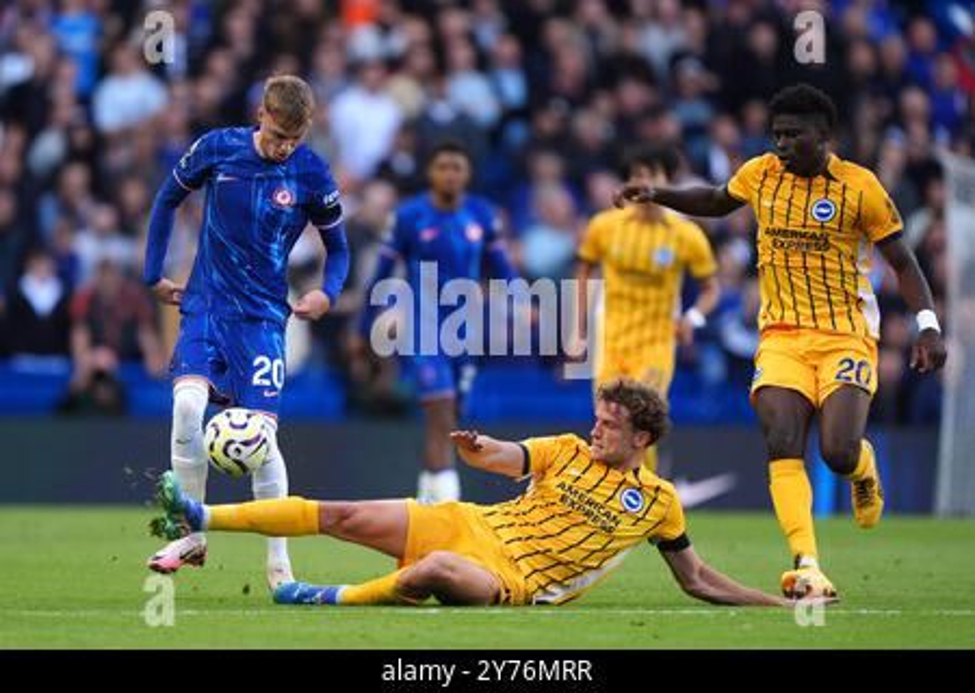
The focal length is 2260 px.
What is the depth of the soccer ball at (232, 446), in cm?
1002.3
